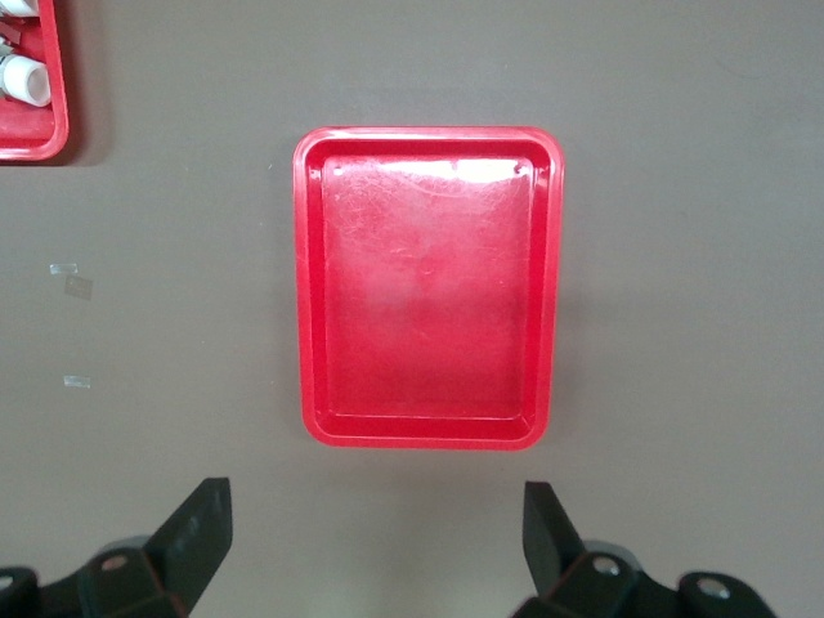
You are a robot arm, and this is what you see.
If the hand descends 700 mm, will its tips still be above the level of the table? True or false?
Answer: false
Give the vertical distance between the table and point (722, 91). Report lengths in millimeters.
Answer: 0 mm
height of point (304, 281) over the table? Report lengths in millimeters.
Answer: 30 mm
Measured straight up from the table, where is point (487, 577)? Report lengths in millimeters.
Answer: 0 mm
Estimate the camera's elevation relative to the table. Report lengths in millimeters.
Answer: 531 mm
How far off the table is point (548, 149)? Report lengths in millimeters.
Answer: 31 mm
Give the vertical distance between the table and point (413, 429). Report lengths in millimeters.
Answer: 19 mm
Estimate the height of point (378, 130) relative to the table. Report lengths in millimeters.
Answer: 26 mm
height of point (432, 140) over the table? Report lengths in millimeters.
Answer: 25 mm
